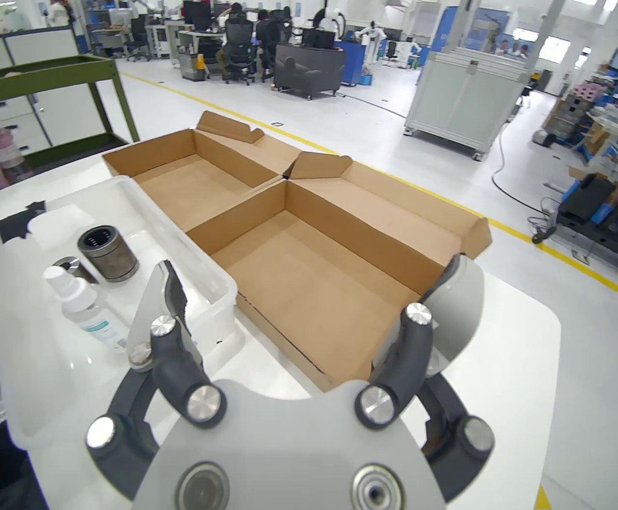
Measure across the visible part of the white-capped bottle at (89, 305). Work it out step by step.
True size ≈ 3.5 cm
Edge pixels: (73, 322), (100, 295)
Size in the image = sqrt((100 - 73)^2 + (322 - 295)^2) = 38 px
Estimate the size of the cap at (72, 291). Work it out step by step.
True size ≈ 4.8 cm
Edge pixels: (48, 267), (87, 307)
Size in the image = sqrt((87 - 48)^2 + (307 - 267)^2) = 56 px
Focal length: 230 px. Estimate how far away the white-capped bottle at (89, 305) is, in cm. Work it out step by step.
Distance = focal length * true size / size in the image = 230 * 3.5 / 38 = 21.2 cm
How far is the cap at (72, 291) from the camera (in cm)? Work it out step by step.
Distance = focal length * true size / size in the image = 230 * 4.8 / 56 = 19.7 cm
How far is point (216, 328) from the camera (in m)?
0.248
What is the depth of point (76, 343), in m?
0.277
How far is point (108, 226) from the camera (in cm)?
31.9
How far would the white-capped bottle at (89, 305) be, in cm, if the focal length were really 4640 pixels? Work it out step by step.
Distance = focal length * true size / size in the image = 4640 * 3.5 / 38 = 427.4 cm
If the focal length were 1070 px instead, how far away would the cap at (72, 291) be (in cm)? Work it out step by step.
Distance = focal length * true size / size in the image = 1070 * 4.8 / 56 = 91.7 cm
